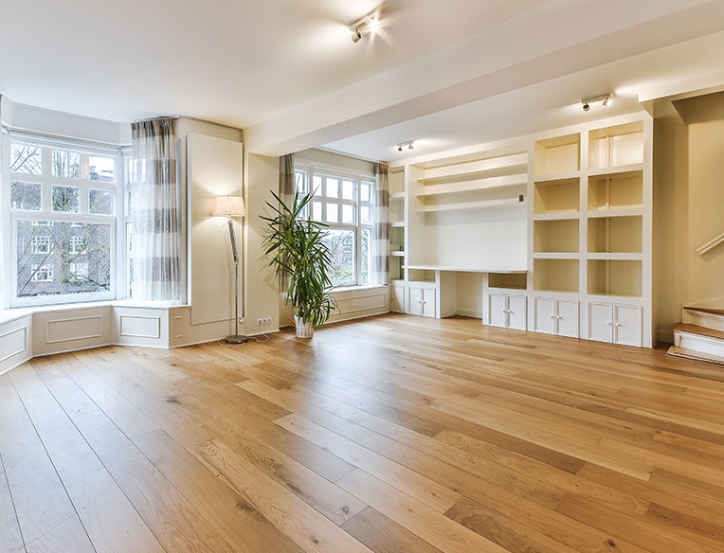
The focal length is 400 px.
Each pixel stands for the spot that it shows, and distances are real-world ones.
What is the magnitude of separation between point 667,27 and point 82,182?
5718 millimetres

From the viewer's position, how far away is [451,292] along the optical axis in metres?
6.98

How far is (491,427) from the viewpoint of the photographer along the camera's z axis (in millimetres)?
2542

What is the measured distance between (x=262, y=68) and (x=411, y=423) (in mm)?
3149

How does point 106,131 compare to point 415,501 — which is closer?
point 415,501

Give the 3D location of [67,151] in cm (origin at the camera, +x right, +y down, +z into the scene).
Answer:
(-347, -148, 480)

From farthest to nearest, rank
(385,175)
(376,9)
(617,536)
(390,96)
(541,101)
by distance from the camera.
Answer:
(385,175)
(541,101)
(390,96)
(376,9)
(617,536)

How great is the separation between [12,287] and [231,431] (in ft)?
11.8

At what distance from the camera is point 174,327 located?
471 cm

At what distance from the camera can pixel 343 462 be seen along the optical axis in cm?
213

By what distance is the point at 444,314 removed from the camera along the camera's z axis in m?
6.77

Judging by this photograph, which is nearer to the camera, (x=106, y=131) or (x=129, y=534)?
(x=129, y=534)

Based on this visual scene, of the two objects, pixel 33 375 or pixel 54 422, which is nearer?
pixel 54 422

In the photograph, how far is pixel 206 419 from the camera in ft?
8.89

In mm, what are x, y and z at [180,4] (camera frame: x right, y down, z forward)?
(-1158, -1738, 2599)

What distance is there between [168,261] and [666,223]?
606cm

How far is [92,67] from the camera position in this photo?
138 inches

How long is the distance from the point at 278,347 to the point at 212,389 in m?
1.50

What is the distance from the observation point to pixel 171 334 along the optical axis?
468 centimetres

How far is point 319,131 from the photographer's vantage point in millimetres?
4307

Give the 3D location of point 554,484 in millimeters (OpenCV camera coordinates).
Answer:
(925, 998, 1911)

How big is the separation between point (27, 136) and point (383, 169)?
4.87 meters

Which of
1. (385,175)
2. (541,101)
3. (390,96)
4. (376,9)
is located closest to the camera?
(376,9)
